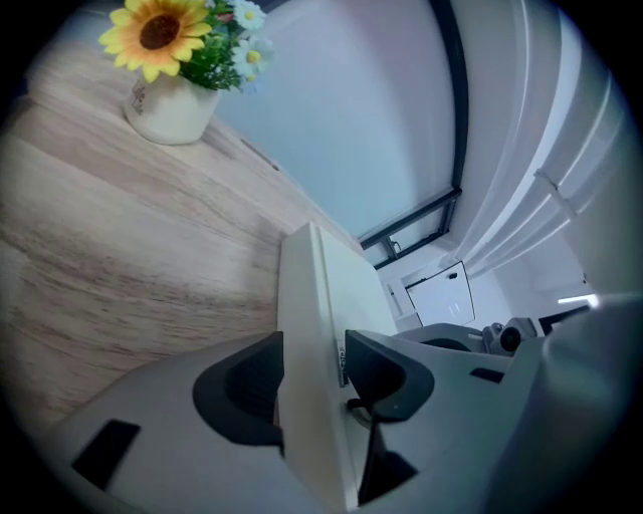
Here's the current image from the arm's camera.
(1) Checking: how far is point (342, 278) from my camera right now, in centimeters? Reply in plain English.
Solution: In camera coordinates, point (342, 278) has a depth of 15.3cm.
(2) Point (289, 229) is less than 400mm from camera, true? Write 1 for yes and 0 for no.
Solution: 1
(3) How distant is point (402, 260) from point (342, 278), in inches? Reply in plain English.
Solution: Between point (342, 278) and point (402, 260), the distance is 88.9in.
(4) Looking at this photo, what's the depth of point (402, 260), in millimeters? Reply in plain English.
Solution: From the lens, point (402, 260) is about 2066mm away.
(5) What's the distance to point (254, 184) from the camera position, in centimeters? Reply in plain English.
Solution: The camera sees point (254, 184) at a depth of 23.1cm.
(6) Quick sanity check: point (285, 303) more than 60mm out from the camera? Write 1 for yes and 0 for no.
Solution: 1
